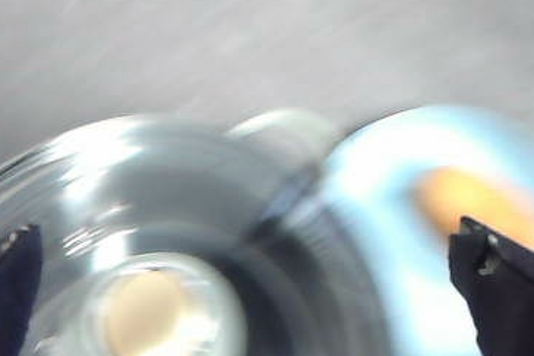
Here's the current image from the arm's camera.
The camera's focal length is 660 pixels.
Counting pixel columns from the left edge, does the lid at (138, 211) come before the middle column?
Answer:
Yes.
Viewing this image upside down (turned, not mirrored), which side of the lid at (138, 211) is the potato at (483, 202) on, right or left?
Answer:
Left.
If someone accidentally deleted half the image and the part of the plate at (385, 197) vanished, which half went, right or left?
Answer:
Right.
